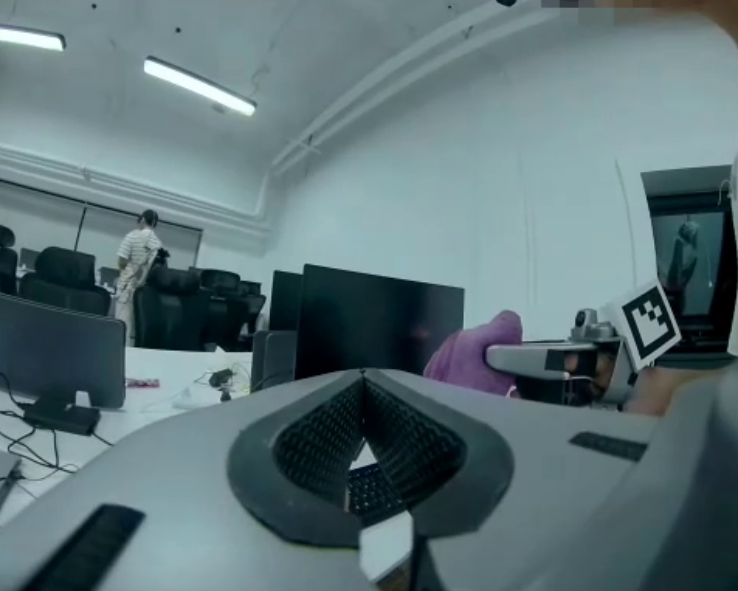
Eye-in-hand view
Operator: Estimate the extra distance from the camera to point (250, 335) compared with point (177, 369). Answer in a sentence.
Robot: That's about 1.26 m.
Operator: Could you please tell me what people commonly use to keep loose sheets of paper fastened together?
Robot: A stapler or paper clip
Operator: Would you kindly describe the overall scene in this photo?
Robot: This is an office-like room with pale walls, desks, computer screens and dark high-backed chairs. A gripper fills the foreground, and another gripping device with a black-and-white square marker is on the right beside something purple. In the background, a person in a striped top is standing near the chairs.
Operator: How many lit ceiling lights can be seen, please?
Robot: Two
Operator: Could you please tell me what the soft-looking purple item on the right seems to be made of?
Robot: Cloth or fabric
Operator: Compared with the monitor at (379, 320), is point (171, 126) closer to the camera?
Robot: no
